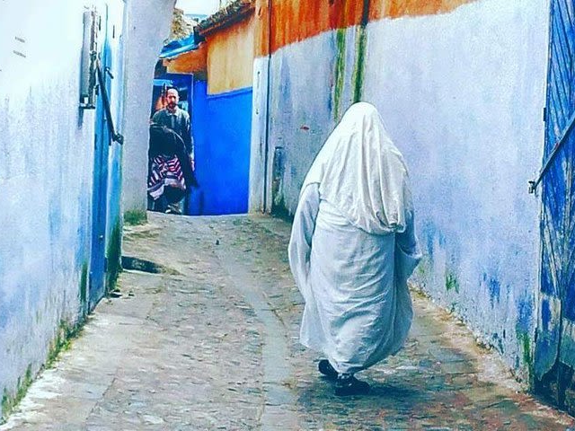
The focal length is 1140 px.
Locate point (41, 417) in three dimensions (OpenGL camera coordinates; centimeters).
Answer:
(-109, -89, -503)

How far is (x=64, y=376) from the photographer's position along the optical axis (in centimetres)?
587

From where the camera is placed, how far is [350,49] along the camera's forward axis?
37.5ft

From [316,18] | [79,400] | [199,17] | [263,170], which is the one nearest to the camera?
[79,400]

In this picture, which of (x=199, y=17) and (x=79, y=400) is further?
(x=199, y=17)

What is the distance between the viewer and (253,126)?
54.6ft

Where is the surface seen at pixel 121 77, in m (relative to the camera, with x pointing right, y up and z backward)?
(-1.37, 1.14, -9.38)

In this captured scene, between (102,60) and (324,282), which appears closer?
(324,282)

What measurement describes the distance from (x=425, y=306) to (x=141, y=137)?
4388mm

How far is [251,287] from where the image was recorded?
9.86m

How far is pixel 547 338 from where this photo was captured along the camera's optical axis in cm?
580

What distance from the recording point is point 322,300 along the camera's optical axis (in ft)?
20.5

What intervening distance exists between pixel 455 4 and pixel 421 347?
247cm

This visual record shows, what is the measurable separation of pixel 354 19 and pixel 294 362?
17.1 ft

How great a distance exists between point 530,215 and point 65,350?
107 inches

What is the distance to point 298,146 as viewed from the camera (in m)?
13.7

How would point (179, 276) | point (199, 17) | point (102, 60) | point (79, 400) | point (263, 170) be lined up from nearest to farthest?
point (79, 400) < point (102, 60) < point (179, 276) < point (263, 170) < point (199, 17)

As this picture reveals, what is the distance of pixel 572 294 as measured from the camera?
547cm

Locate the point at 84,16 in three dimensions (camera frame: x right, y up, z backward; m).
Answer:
(-1.17, 1.15, -6.58)

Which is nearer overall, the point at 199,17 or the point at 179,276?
the point at 179,276

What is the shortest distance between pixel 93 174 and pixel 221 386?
6.73 feet

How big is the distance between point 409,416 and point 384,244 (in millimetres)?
977

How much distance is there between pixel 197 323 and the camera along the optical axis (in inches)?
318
